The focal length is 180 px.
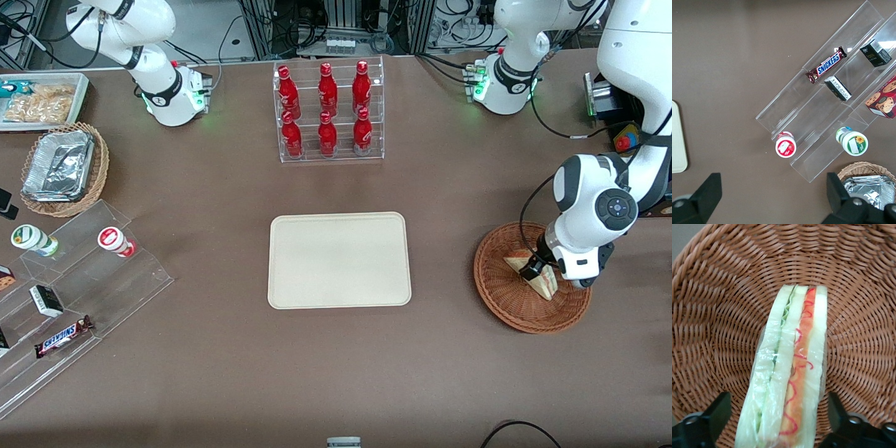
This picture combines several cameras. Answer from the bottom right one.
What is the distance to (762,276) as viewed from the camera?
0.203 m

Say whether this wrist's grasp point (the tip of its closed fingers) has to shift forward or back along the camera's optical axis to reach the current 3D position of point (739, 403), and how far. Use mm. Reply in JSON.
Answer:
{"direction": "forward", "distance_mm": 61}

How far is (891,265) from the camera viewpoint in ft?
0.544

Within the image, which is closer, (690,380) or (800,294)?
(800,294)

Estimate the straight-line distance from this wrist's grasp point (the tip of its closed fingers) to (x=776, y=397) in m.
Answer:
0.047

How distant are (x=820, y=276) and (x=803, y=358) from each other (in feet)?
0.348

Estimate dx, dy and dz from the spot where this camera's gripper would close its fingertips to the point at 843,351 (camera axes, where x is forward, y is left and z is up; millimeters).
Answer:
(42, -72, 36)

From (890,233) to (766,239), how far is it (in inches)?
4.36

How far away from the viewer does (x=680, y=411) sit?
192 mm

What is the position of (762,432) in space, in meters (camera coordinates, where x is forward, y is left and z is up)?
(0.107, 0.013, -0.058)

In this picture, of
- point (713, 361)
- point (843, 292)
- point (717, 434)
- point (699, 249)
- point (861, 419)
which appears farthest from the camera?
point (713, 361)

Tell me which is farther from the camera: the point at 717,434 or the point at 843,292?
the point at 843,292

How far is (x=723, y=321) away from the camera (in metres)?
0.216

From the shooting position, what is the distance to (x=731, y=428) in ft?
0.702

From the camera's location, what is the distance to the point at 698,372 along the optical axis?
214mm

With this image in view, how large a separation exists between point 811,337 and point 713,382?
14.2cm

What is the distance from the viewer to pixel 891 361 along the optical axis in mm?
202

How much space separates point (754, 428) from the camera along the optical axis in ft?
0.359

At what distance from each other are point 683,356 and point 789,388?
0.448ft

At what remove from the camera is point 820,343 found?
144 millimetres

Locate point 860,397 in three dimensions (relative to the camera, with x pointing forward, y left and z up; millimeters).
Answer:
(211, -92, -74)

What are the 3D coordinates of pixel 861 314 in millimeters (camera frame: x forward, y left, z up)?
(197, -86, 24)

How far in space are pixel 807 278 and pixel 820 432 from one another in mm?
186

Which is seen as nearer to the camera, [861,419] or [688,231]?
[861,419]

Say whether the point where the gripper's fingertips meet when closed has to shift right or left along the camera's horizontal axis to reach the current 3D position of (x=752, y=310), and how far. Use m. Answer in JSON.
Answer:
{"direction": "left", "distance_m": 0.033}

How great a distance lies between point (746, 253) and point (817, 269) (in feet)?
0.248

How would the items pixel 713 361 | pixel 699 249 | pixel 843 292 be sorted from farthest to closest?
pixel 713 361, pixel 843 292, pixel 699 249
